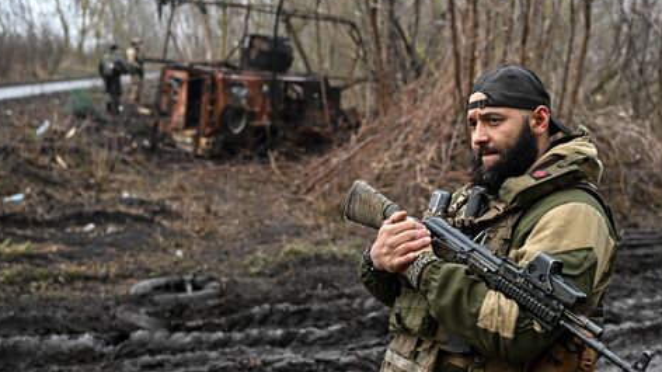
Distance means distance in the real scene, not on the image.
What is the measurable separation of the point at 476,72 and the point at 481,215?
8.12m

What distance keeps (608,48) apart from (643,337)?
36.5 feet

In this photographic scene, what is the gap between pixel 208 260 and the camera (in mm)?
7836

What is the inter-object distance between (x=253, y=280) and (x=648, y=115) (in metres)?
10.6

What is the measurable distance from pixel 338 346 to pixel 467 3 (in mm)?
5578

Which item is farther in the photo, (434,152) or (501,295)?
(434,152)

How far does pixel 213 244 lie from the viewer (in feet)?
27.9

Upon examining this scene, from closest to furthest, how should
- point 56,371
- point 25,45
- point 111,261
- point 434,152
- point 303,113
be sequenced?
point 56,371
point 111,261
point 434,152
point 303,113
point 25,45

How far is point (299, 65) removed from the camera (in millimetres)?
26473

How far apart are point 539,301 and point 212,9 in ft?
87.8

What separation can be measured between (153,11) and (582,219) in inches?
2005

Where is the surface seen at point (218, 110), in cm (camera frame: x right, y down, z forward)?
(-202, -136, 1332)

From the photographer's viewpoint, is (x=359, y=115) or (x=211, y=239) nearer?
(x=211, y=239)

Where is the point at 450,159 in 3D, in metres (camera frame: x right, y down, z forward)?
(1.65, -0.37, 10.23)

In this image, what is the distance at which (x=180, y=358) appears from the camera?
5.22 meters

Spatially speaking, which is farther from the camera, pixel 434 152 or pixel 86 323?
pixel 434 152

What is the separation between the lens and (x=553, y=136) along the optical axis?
8.22 ft

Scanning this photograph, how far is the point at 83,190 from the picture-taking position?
10639 millimetres

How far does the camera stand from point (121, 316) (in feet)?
19.5

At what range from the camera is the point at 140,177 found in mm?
11980

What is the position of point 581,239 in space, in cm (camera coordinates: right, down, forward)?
(70, 15, 209)

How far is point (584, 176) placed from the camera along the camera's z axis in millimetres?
2272

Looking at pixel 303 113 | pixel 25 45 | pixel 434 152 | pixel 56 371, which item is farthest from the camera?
pixel 25 45
